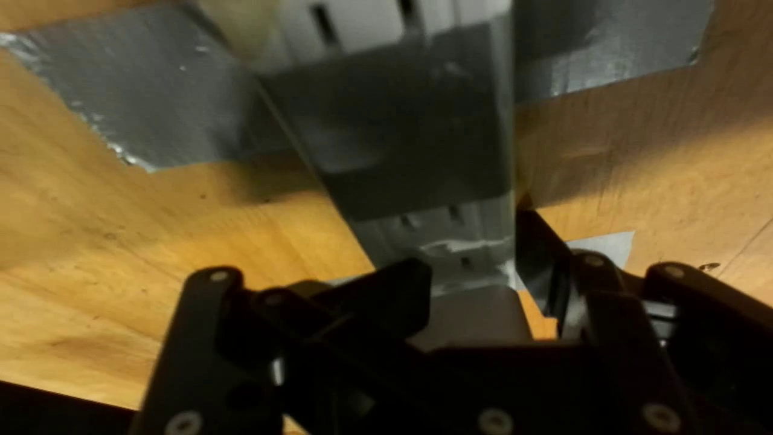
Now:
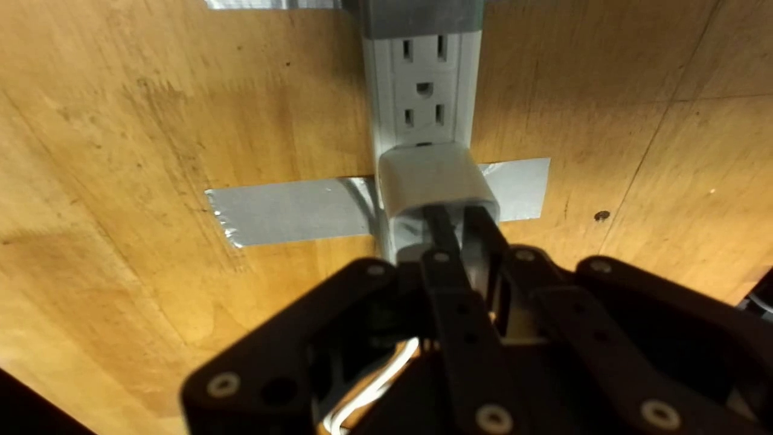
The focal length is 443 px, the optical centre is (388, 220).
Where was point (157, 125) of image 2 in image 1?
[145, 263]
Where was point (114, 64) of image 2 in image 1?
[72, 228]
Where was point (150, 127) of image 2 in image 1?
[138, 265]
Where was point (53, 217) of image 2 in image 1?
[84, 327]
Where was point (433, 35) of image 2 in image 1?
[441, 208]
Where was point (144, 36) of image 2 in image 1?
[89, 203]
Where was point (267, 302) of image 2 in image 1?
hidden
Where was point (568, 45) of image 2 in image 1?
[661, 127]
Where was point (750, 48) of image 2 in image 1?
out of view
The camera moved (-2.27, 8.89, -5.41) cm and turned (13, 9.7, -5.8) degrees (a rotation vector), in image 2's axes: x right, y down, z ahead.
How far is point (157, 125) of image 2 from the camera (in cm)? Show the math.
Same point in image 1: (145, 263)
Lens distortion: small
Corrected for the turn = (145, 263) rotated by (-13, -9.7, 5.8) degrees = (12, 347)
Disparity in y = 347 - 125 = 222 px
Pixels from centre = 347 - 220 = 127 px
Depth = (focal length * move down - pixels from centre * move ahead) / disparity = (443 * 8.89 - 127 * (-5.41)) / 222 = (3938.27 - (-687.07)) / 222 = 4625.34 / 222 = 20.8 cm
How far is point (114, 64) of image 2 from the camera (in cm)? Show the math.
Same point in image 1: (72, 228)
Lens distortion: small
Corrected for the turn = (72, 228) rotated by (-13, -9.7, 5.8) degrees = (-73, 297)
Disparity in y = 297 - 64 = 233 px
Pixels from centre = 297 - 220 = 77 px
Depth = (focal length * move down - pixels from centre * move ahead) / disparity = (443 * 8.89 - 77 * (-5.41)) / 233 = (3938.27 - (-416.57)) / 233 = 4354.84 / 233 = 18.7 cm
